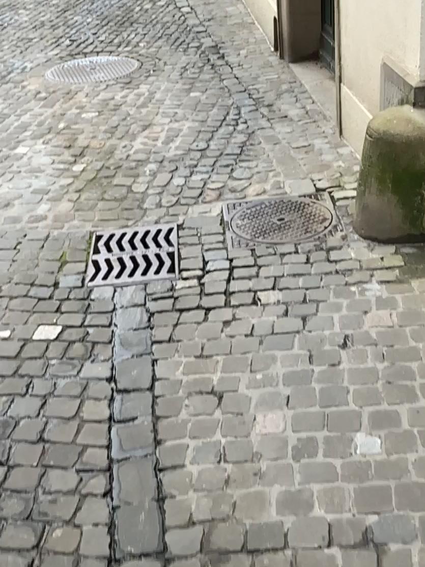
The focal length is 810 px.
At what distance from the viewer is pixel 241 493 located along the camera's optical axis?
2.15 metres

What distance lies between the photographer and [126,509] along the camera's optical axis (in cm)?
217

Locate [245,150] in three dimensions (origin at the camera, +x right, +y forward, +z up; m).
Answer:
(0.18, 4.40, 0.73)

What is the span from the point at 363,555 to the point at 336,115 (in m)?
3.24

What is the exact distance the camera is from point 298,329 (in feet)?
9.23

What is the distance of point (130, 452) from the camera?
7.77ft

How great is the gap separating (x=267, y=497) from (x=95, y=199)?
7.27 feet

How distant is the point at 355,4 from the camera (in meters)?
3.74

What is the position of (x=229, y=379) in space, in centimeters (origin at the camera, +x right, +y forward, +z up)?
(6, 261, -30)

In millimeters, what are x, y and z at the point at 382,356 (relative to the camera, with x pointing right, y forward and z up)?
(542, 2604, -231)

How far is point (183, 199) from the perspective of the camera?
155 inches

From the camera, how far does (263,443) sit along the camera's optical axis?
7.56 feet

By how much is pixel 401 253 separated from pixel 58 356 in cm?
137

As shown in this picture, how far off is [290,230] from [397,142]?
637mm

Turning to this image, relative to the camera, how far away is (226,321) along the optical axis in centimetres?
292

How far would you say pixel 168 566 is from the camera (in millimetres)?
1986
